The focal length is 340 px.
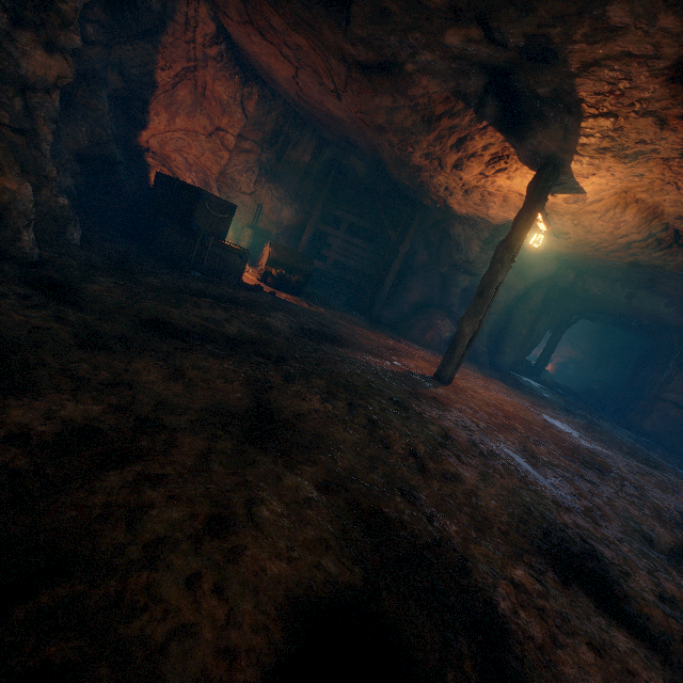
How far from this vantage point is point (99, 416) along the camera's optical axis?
7.09ft

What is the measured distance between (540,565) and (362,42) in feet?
22.2

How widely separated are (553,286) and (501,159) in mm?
10059

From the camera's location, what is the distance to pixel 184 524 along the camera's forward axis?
1526 mm

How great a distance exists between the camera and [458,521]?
261 cm

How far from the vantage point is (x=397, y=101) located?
6.33 metres

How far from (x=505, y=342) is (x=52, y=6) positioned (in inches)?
671

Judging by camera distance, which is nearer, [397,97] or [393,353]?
[397,97]

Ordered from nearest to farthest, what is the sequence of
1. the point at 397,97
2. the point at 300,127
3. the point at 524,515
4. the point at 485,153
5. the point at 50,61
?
1. the point at 524,515
2. the point at 50,61
3. the point at 397,97
4. the point at 485,153
5. the point at 300,127

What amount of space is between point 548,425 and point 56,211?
9.88 metres

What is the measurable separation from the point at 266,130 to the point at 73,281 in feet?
30.9

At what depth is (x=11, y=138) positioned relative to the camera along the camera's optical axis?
4.71m

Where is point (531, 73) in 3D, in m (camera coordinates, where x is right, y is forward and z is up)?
(2.67, 4.78, 3.76)

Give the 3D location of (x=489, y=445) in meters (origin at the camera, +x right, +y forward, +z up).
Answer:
(1.92, 4.44, -1.35)

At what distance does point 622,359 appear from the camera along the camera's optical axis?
2136 cm

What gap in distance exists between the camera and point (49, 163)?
519 centimetres

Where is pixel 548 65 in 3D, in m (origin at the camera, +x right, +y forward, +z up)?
(2.69, 4.45, 3.59)

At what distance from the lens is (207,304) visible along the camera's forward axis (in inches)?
203

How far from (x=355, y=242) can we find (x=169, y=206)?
21.8 feet

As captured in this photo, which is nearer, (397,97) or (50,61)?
(50,61)

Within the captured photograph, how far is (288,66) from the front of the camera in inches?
309

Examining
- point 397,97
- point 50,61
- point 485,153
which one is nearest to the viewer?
point 50,61

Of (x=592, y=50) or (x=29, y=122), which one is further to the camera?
(x=29, y=122)
